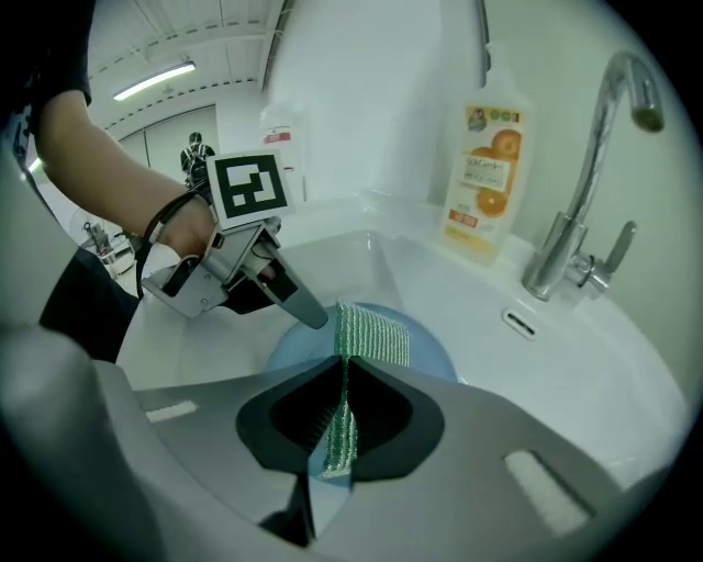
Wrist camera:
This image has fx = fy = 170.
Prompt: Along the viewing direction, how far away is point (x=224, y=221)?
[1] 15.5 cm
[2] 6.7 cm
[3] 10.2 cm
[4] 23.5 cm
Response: [3]

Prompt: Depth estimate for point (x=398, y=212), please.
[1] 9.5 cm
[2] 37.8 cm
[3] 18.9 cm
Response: [2]

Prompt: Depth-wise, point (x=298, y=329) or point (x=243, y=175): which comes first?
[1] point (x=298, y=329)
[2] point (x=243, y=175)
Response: [2]

